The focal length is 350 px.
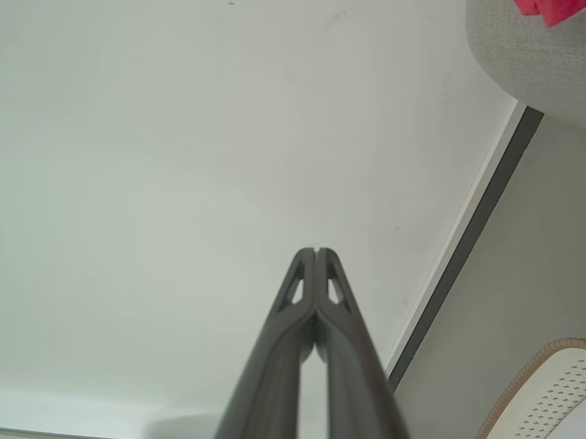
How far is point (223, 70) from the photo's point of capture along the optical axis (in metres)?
0.59

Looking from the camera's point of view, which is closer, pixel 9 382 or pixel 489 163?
pixel 489 163

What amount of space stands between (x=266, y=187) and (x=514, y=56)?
0.48m

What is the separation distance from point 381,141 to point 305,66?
7.49 inches

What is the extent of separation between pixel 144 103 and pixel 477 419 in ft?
2.86

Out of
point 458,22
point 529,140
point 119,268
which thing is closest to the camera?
point 458,22

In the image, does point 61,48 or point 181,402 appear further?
point 181,402

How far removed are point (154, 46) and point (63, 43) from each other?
0.14 meters

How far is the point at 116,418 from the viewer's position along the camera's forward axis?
3.397ft

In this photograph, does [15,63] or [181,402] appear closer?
[15,63]

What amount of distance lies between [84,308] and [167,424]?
49.4 centimetres

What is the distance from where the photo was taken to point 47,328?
0.85 m

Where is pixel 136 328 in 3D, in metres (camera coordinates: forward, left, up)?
(0.860, 0.386, -0.268)

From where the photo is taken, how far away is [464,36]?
559 millimetres

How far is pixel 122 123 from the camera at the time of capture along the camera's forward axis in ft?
2.07

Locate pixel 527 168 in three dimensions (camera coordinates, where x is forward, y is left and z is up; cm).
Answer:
(64.3, -46.0, 10.3)

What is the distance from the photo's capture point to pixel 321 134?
63.7cm

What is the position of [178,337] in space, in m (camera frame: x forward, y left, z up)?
(0.876, 0.290, -0.300)

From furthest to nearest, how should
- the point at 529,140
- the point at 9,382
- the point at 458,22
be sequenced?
the point at 9,382 > the point at 529,140 > the point at 458,22

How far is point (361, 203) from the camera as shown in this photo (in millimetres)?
704

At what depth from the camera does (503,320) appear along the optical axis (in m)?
0.63

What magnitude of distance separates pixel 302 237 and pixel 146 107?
0.38 metres

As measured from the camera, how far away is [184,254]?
760 mm
